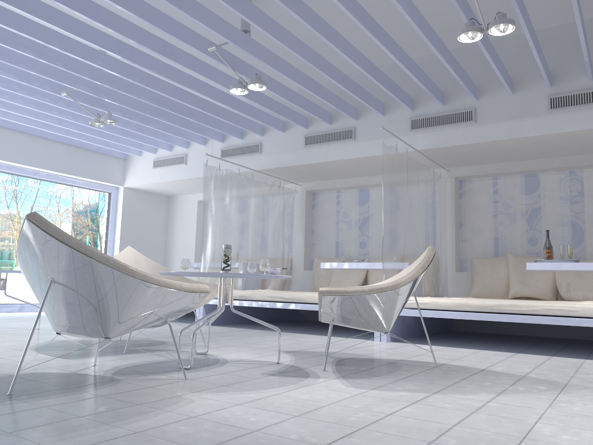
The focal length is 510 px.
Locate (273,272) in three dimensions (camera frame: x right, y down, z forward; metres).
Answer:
(-0.14, 0.31, 3.16)

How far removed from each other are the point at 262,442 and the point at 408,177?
4.12 m

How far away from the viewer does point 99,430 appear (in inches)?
64.4

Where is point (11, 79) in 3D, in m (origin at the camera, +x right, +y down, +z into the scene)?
(-2.87, -1.44, 5.17)

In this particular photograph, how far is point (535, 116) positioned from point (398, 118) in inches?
56.8

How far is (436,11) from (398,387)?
3.74 m

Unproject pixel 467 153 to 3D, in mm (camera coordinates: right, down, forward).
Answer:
(1918, -769, 5757)

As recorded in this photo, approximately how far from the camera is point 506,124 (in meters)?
5.18

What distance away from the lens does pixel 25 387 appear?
223 cm

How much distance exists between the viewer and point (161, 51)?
4.52 meters

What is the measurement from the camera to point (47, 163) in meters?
7.31

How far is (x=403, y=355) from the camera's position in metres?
3.70

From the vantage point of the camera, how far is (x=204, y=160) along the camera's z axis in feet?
24.5

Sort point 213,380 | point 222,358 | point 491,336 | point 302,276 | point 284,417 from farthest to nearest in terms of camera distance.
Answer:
point 302,276 > point 491,336 > point 222,358 > point 213,380 > point 284,417

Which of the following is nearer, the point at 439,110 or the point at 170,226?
the point at 439,110

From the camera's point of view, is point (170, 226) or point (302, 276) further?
point (170, 226)

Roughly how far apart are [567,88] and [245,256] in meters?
3.98

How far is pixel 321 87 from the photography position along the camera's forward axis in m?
5.45

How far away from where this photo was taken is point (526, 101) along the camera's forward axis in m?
5.10

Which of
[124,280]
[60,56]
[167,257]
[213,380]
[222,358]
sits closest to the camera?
[124,280]

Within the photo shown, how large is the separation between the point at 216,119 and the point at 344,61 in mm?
1819

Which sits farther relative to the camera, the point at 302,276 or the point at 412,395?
the point at 302,276

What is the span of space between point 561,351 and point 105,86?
5.21 metres
